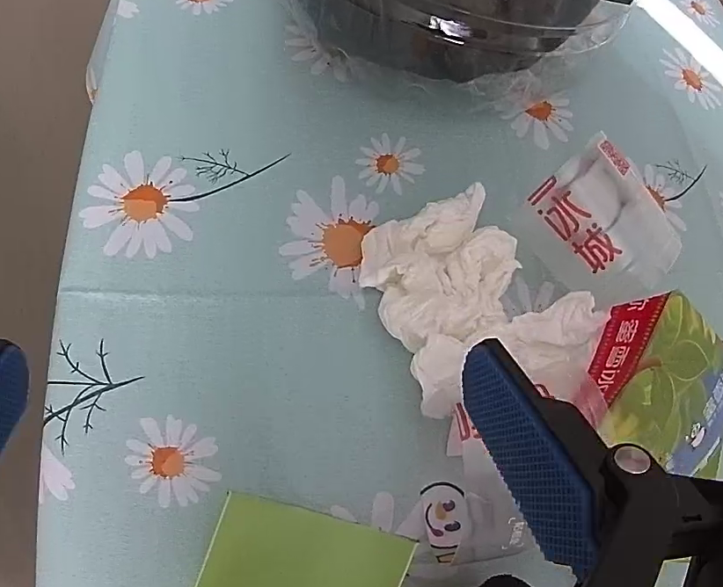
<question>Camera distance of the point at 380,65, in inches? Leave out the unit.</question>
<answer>11.3</answer>
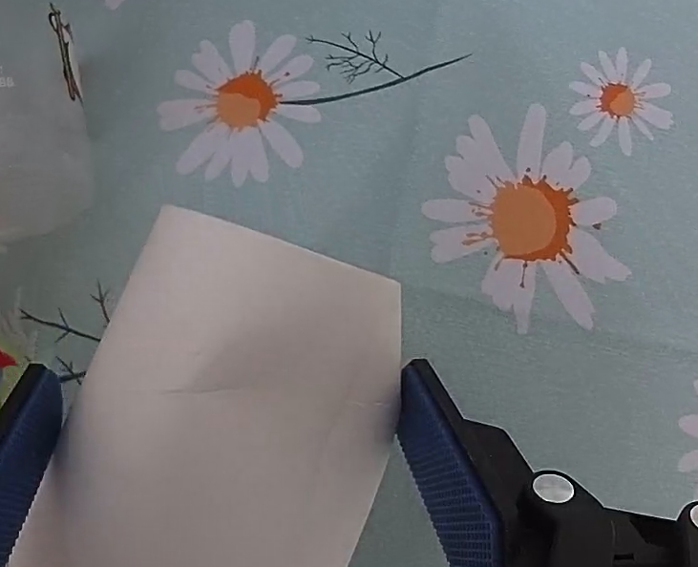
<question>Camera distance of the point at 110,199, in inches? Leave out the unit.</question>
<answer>7.9</answer>
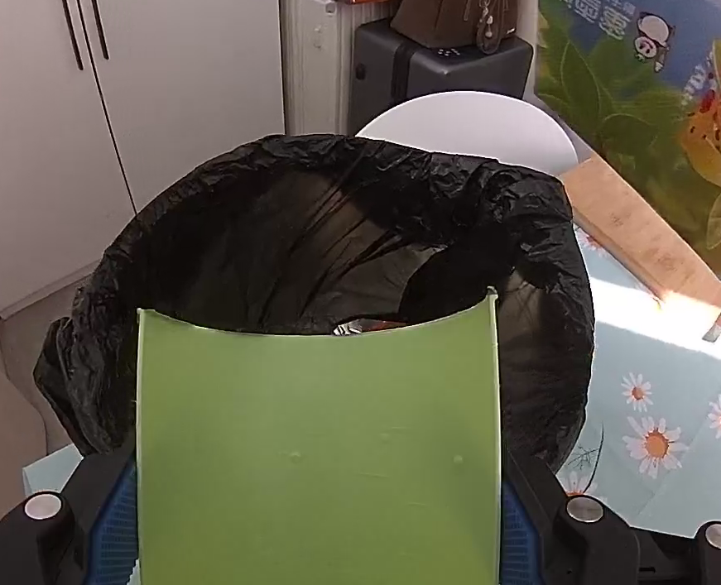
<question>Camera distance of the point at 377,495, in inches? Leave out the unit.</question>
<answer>3.6</answer>
